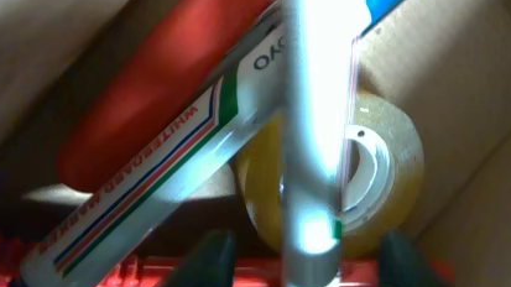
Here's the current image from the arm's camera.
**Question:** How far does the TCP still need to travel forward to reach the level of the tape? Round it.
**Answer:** 0.03 m in the pointing direction.

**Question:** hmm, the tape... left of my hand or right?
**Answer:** Should be right.

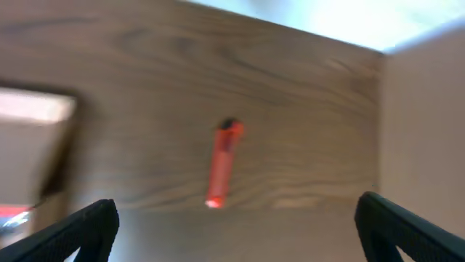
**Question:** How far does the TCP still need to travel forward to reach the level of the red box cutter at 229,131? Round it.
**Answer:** 0.30 m in the pointing direction.

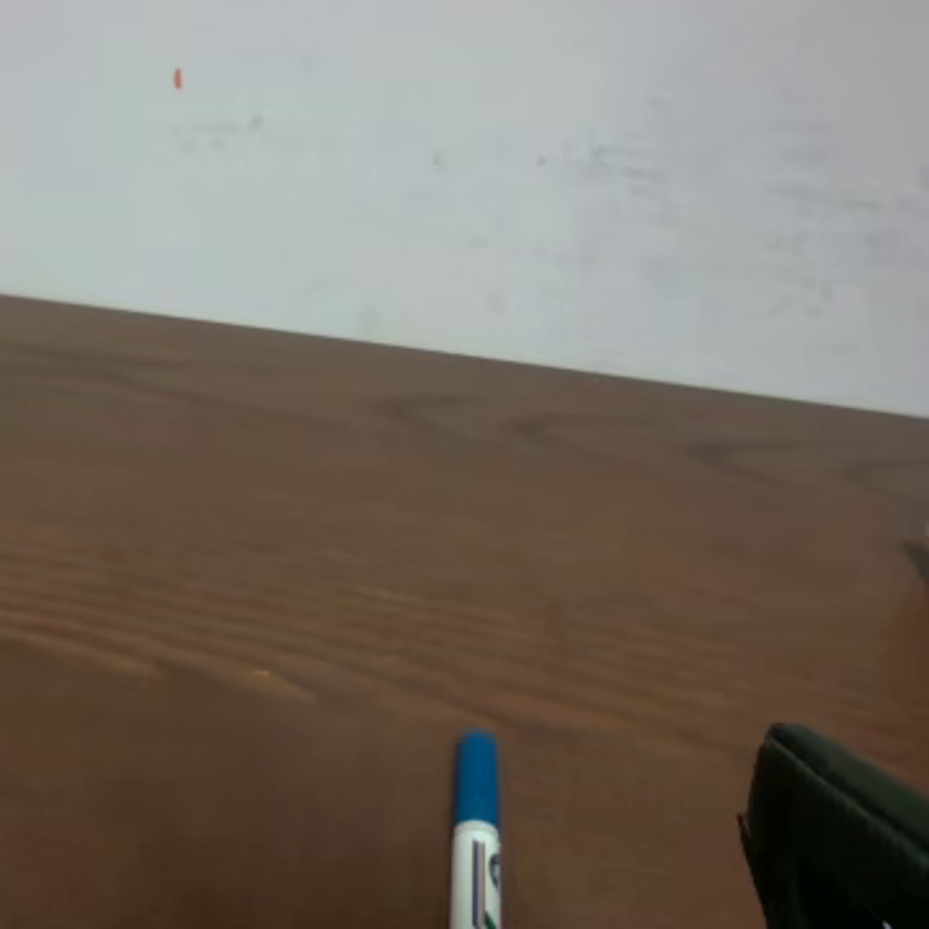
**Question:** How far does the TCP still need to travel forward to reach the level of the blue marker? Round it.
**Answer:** 0.11 m in the pointing direction.

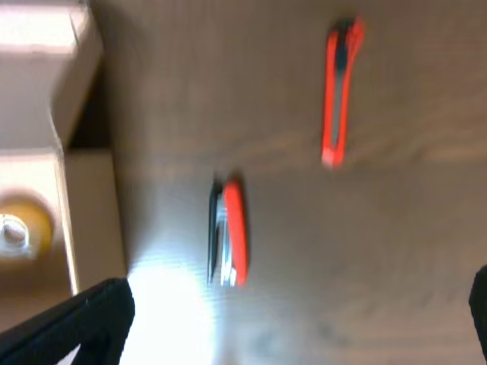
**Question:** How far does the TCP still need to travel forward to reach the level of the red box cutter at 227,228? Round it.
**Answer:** 0.21 m in the pointing direction.

